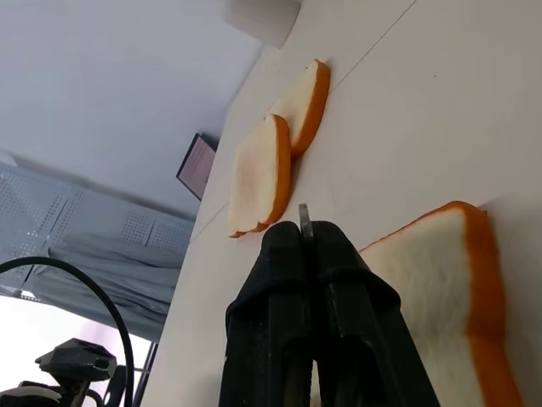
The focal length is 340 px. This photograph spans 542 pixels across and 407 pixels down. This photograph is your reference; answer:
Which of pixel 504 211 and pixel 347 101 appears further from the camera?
pixel 347 101

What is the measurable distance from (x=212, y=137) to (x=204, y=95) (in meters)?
0.182

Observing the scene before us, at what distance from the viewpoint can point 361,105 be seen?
219 millimetres

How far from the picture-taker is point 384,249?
133 mm

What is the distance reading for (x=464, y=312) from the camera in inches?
3.69

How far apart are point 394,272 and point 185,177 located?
1158mm

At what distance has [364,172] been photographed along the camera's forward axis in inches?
7.35

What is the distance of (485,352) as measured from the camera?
0.087 metres

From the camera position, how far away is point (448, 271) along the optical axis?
10.2cm

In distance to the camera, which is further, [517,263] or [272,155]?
[272,155]

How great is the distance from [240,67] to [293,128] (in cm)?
53.2

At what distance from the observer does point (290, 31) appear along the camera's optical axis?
501 mm

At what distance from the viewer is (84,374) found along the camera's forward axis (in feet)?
0.761

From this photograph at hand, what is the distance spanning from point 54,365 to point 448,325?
254 mm

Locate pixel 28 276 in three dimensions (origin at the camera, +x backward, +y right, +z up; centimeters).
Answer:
(-130.6, -96.6, -29.0)

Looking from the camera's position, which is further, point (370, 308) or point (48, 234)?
point (48, 234)

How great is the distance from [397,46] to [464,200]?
0.415ft

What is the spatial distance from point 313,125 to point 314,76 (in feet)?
0.156

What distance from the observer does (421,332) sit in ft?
0.343

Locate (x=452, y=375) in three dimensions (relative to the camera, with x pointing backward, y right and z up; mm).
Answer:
(-90, 49, -47)

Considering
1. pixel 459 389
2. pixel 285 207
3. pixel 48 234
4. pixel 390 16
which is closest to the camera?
pixel 459 389

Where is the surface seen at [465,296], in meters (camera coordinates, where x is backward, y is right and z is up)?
(-0.095, 0.055, -0.027)

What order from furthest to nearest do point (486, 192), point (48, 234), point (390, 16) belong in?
1. point (48, 234)
2. point (390, 16)
3. point (486, 192)
